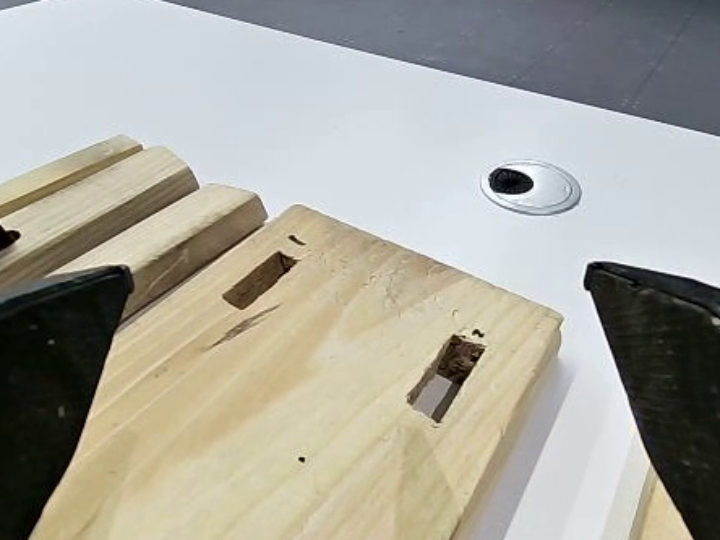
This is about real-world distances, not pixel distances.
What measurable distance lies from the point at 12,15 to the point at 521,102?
0.633 metres

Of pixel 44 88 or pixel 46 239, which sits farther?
pixel 44 88

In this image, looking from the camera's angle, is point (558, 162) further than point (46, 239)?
Yes

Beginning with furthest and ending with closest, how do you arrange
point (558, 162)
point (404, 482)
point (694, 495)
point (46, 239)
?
point (558, 162) → point (46, 239) → point (404, 482) → point (694, 495)

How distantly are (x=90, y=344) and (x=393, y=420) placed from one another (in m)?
0.099

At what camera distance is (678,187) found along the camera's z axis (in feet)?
0.966

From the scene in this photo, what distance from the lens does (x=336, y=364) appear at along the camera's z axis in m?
0.173

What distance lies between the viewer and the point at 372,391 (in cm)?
16.4

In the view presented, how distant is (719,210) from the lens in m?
0.278

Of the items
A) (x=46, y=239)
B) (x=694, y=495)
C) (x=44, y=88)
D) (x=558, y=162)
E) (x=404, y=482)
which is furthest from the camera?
(x=44, y=88)

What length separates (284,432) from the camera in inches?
6.06

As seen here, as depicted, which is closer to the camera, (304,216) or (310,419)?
(310,419)

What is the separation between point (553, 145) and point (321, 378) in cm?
25.0

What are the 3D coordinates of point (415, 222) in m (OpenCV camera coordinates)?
(0.032, -0.027, 0.277)

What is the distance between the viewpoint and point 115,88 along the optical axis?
42.7 centimetres

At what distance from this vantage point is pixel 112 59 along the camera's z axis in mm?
480

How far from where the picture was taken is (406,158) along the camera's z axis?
32.8 cm

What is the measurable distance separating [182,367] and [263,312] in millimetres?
36

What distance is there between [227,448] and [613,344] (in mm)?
112

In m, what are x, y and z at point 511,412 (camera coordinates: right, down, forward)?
(0.048, 0.045, 0.160)

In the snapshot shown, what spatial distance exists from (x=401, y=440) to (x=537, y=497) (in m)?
0.052

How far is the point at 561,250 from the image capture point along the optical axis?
25.6 cm

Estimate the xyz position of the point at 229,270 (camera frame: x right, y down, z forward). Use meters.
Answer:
(-0.056, 0.000, 0.211)
